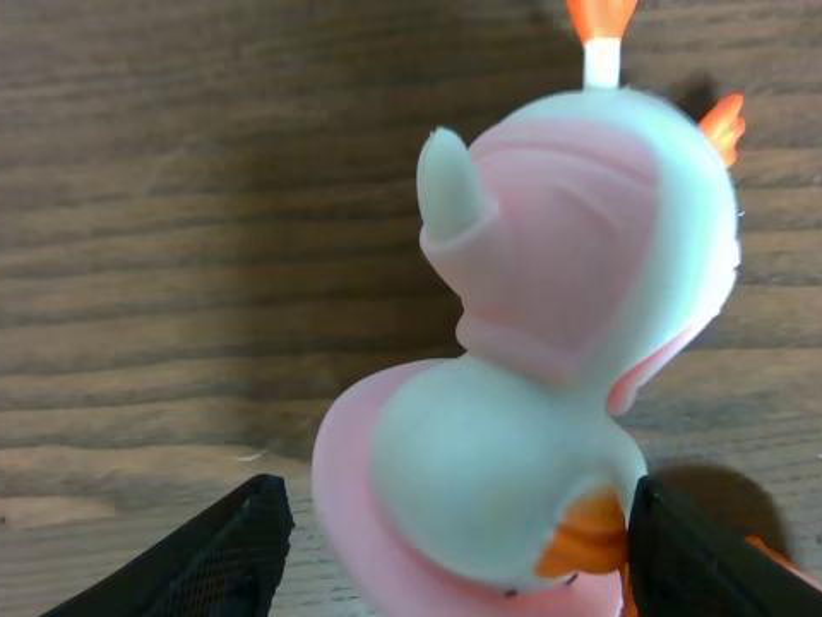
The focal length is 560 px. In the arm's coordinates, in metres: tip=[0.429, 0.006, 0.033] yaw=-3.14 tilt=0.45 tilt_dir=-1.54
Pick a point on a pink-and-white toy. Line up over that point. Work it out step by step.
Pink-and-white toy: pixel (480, 463)
Going straight down, the gripper lands at: (442, 506)
Offset right in the image ≈ 0.006 m
Offset up in the image ≈ 0.010 m
Image right, in the arm's axes = (cos(yaw), sin(yaw)) = (cos(-3.14), sin(-3.14)) = (-1.000, -0.002)
Image up, in the arm's axes = (-sin(yaw), cos(yaw)) = (0.002, -1.000)
Move = offset right · image right + offset up · image up = 0.006 · (-1.000, -0.002) + 0.010 · (0.002, -1.000) = (-0.006, -0.010) m
New position = tip + move = (0.429, 0.006) + (-0.006, -0.010) = (0.423, -0.004) m
Distance to move = √((-0.006)² + (-0.010)²) = 0.012 m
Lined up already (within 0.02 m)? 0.012 < 0.02, so yes
